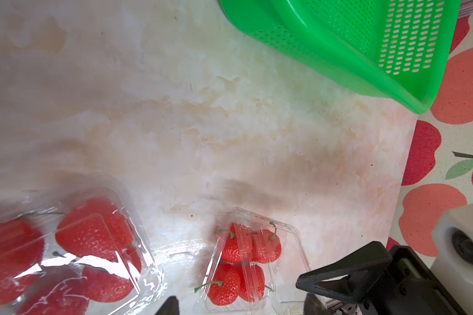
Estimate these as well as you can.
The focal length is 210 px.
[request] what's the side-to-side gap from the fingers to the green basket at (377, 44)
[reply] 233 mm right
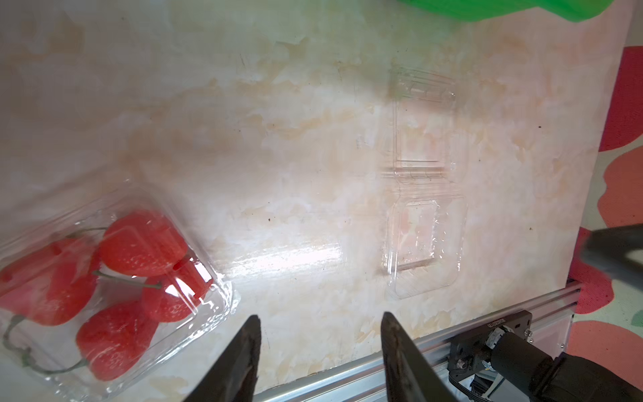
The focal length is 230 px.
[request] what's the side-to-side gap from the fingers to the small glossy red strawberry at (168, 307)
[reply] 93 mm left
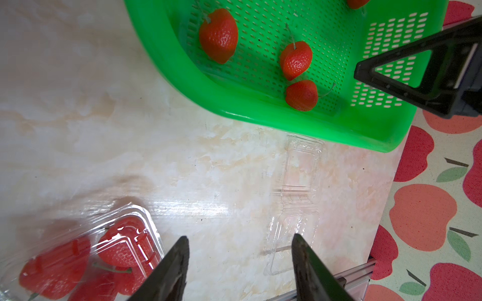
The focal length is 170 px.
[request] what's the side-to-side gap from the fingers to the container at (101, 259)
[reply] 132 mm left
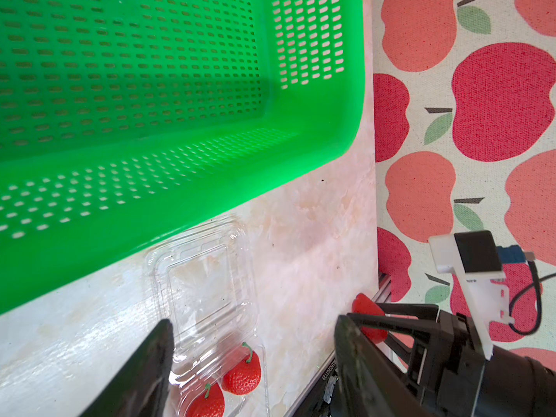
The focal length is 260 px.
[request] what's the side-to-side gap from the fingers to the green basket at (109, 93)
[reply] 98 mm left
